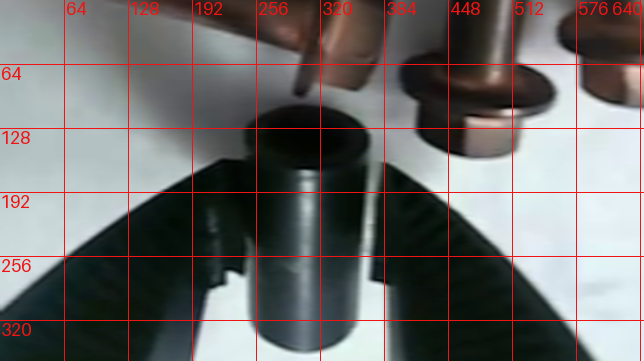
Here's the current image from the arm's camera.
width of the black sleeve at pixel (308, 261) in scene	1.7 centimeters
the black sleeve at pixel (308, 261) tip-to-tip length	3.7 centimeters
